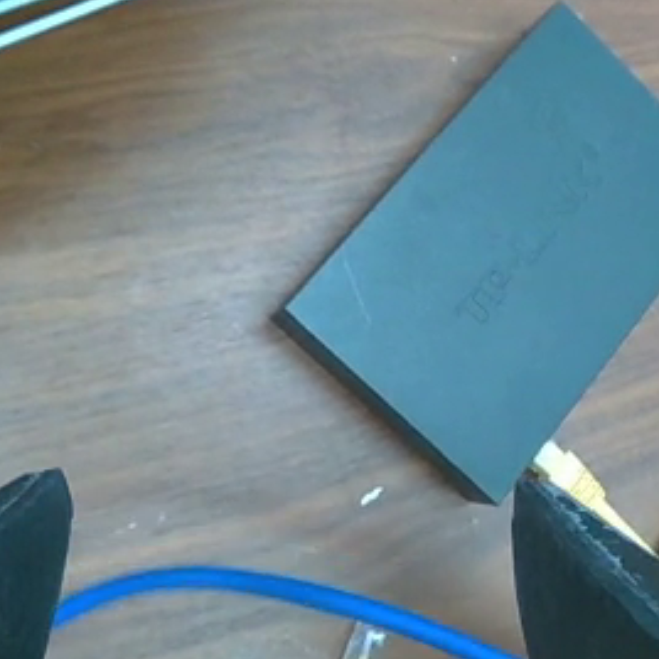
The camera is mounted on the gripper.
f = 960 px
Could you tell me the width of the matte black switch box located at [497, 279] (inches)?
About 3.8 in

